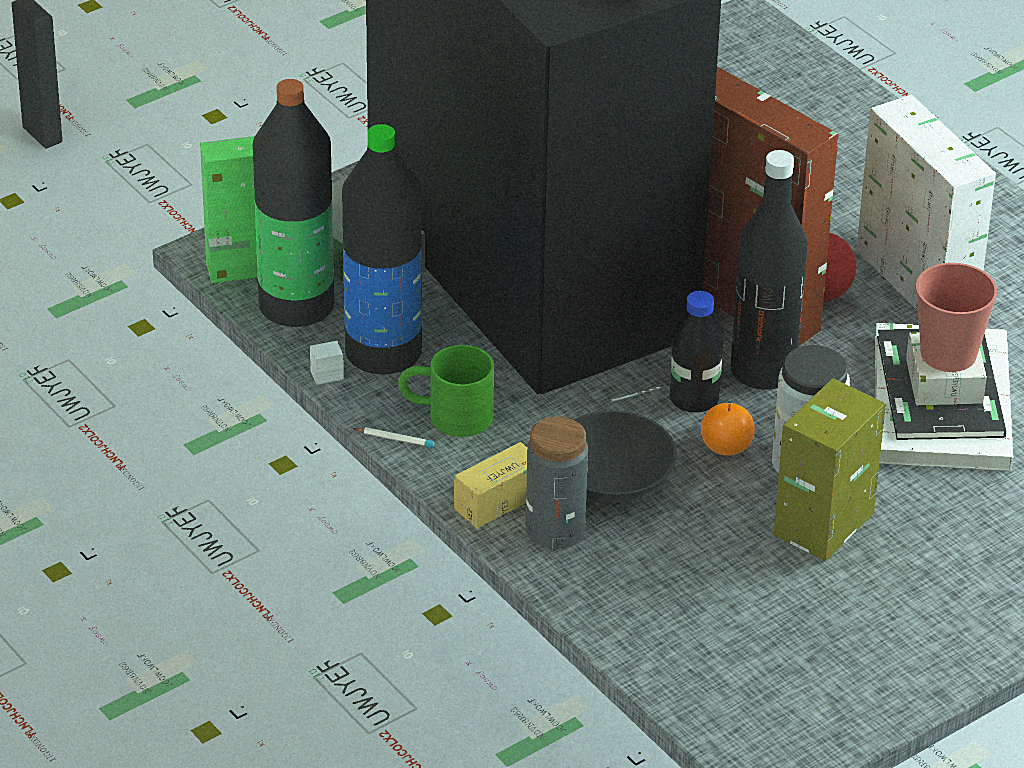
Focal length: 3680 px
Along the camera's viewing axis, the pencil at x=396, y=437 is 13.5 ft out.
The distance from the camera to the box at x=920, y=196 is 13.8 ft.
As the crow flies, the box at x=920, y=196 to point x=650, y=544 is 1.8 ft.
The actual distance between the pencil at x=396, y=437 and the block at x=326, y=362 is close to 0.4 ft.
The depth of the block at x=326, y=362 is 13.6 ft.
The camera is separated from the bowl at x=625, y=455 by 13.4 ft.
